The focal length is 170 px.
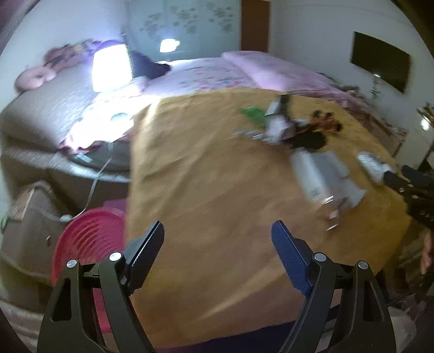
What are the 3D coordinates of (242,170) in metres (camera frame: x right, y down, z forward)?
(0.033, -0.013, 0.213)

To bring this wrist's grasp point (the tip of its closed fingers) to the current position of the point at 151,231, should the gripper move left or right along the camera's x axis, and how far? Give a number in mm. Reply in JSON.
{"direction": "left", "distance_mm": 40}

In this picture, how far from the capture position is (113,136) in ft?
1.927

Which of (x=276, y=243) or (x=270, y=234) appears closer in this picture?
(x=276, y=243)

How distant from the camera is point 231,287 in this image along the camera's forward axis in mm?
122

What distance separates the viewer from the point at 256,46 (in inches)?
109.40

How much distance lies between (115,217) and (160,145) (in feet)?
0.457

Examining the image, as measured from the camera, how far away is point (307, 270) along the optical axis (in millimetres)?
63

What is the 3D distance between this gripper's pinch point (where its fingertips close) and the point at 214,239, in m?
0.031

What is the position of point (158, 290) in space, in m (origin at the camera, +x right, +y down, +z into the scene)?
(-0.051, 0.096, 0.117)

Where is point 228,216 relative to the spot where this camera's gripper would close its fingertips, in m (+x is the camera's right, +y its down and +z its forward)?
(0.012, 0.001, 0.040)

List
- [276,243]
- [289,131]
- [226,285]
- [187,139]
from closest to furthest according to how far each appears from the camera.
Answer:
[276,243] → [226,285] → [289,131] → [187,139]

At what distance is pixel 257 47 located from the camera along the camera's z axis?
2.819 meters

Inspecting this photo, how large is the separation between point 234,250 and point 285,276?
55 mm

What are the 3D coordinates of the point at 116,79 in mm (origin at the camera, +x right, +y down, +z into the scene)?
(-405, -408, 498)

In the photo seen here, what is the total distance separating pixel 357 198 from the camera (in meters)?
0.172

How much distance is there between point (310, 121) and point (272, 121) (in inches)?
6.63

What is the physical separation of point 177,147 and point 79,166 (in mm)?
642

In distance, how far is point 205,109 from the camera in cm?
32.9

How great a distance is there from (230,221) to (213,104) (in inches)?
10.70

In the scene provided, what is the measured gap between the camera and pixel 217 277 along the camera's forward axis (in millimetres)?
128

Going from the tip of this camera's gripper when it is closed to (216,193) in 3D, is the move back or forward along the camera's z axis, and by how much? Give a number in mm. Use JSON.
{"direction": "forward", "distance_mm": 57}

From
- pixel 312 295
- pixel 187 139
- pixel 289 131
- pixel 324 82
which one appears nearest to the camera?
pixel 312 295

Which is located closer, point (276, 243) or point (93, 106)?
point (276, 243)

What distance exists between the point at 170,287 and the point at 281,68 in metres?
1.171

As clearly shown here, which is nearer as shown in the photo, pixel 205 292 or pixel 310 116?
pixel 205 292

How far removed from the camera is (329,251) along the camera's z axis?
0.137 meters
